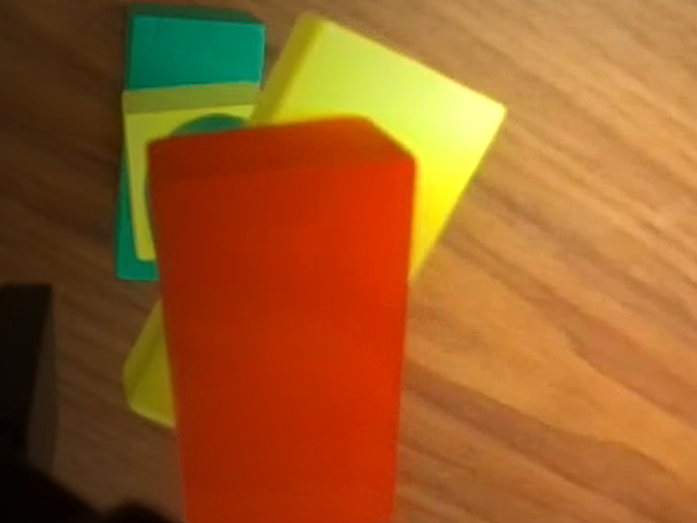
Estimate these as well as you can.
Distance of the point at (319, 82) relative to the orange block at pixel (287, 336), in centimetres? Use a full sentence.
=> From the orange block at pixel (287, 336) to the point at (319, 82) it is 3.6 cm.
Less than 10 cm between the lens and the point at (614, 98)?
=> Nope
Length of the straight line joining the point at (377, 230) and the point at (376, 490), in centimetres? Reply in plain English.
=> Straight-line distance, the point at (377, 230) to the point at (376, 490): 3.8 cm.
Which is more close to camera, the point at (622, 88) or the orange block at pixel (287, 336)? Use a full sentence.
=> Comparing how far the point at (622, 88) and the orange block at pixel (287, 336) are from the camera, the nearer is the orange block at pixel (287, 336).
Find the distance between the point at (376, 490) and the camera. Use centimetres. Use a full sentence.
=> From where the picture was taken, the point at (376, 490) is about 15.9 cm away.
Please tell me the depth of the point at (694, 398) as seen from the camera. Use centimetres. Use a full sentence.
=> In this image, the depth of the point at (694, 398) is roughly 34.2 cm.
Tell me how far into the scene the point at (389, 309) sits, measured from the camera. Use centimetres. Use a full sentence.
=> The point at (389, 309) appears at a camera distance of 14.5 cm.
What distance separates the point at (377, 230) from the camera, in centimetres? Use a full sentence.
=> In camera coordinates, the point at (377, 230) has a depth of 14.0 cm.
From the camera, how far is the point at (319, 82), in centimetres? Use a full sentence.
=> The distance from the camera to the point at (319, 82) is 16.1 cm.
